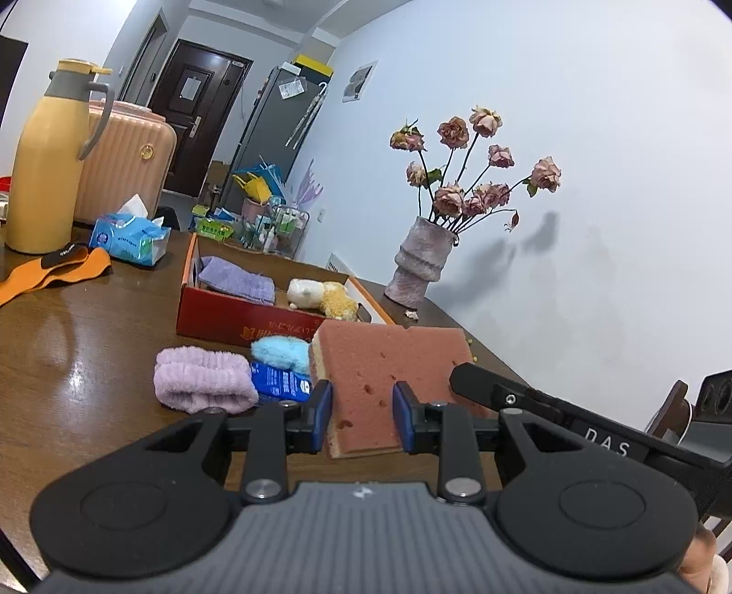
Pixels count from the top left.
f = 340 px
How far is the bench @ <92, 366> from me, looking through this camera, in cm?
26.6
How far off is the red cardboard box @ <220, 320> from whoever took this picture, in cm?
40.4
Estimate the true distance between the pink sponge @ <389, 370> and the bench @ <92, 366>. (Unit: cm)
31.1
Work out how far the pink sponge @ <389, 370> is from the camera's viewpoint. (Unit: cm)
17.1
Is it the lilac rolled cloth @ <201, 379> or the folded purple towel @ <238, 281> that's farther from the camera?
folded purple towel
